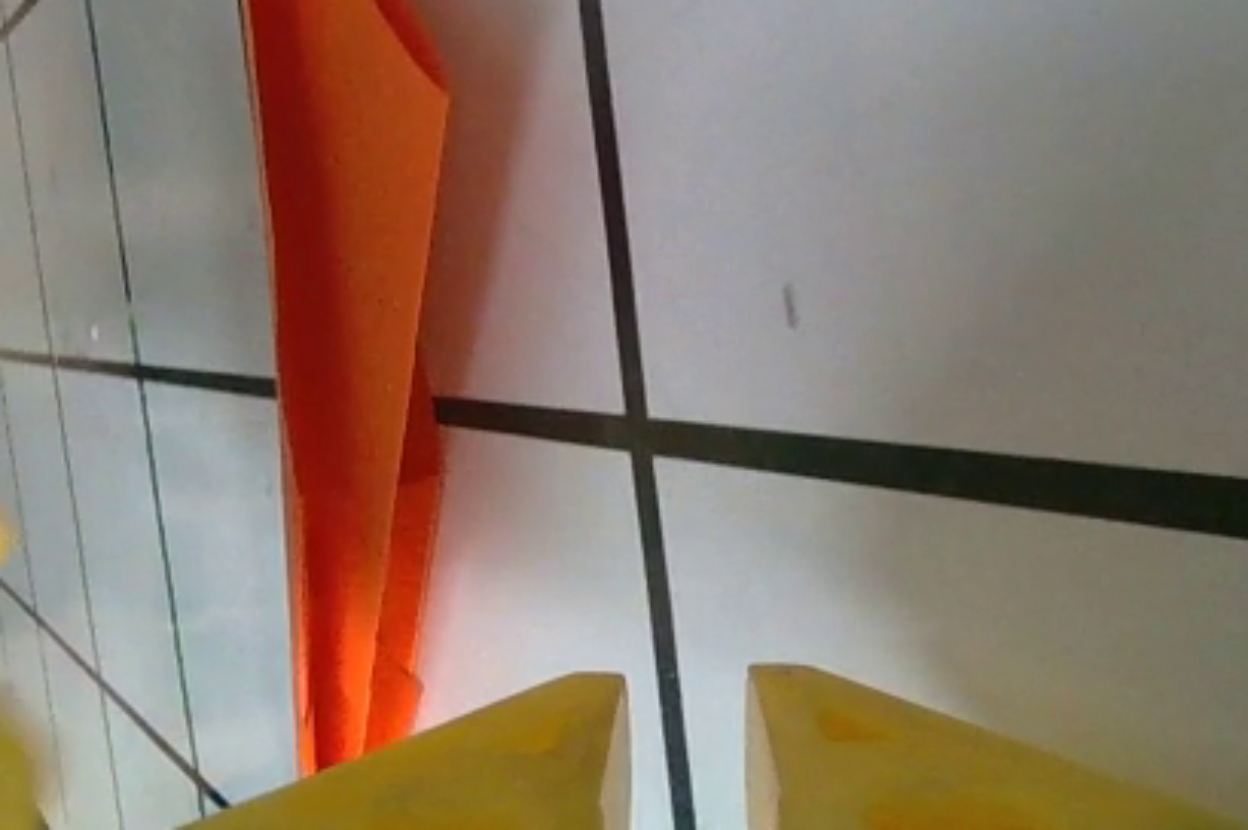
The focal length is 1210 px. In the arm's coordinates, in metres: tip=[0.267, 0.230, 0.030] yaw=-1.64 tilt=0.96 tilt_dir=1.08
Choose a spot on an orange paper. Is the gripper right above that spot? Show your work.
Orange paper: pixel (349, 93)
Where the gripper would land: (861, 664)
Error right in the image ≈ -0.091 m
Error up in the image ≈ 0.053 m
Image right, in the arm's axes = (cos(yaw), sin(yaw)) = (cos(-1.64), sin(-1.64)) = (-0.069, -0.998)
Image up, in the arm's axes = (-sin(yaw), cos(yaw)) = (0.998, -0.069)
Move = error right · image right + error up · image up = -0.091 · (-0.069, -0.998) + 0.053 · (0.998, -0.069) = (0.059, 0.087) m
Target = tip + move = (0.267, 0.230) + (0.059, 0.087) = (0.326, 0.317) m
Length of the move = √(0.059² + 0.087²) = 0.105 m
Lined up (within 0.02 m)? 0.105 ≥ 0.02, so no
